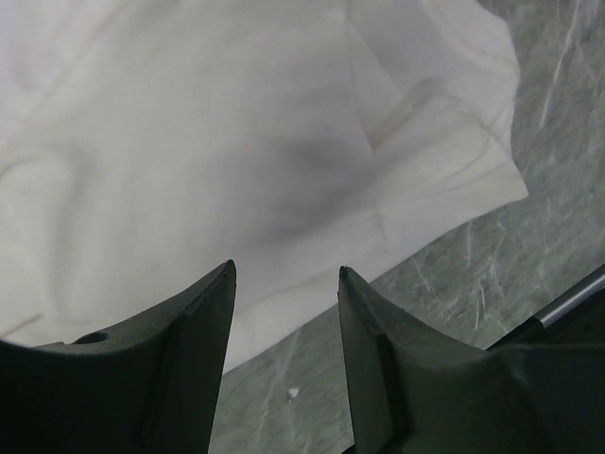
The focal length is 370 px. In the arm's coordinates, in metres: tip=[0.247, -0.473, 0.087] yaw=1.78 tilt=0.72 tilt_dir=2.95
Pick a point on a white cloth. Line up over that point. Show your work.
White cloth: at (295, 139)
Where the gripper would land: (253, 236)
Gap right in the image ~ 0.024 m
Gap up in the image ~ 0.053 m
Image right, in the arm's axes = (cos(yaw), sin(yaw)) = (cos(1.78), sin(1.78)) = (-0.208, 0.978)
Image up, in the arm's axes = (-sin(yaw), cos(yaw)) = (-0.978, -0.208)
Move = gap right * image right + gap up * image up = 0.024 * (-0.208, 0.978) + 0.053 * (-0.978, -0.208) = (-0.057, 0.012) m
New position = tip + move = (0.247, -0.473) + (-0.057, 0.012) = (0.190, -0.461) m
Length of the move = sqrt((-0.057)**2 + 0.012**2) = 0.058 m
Lined up before the move (within 0.02 m)? 0.058 >= 0.02, so no
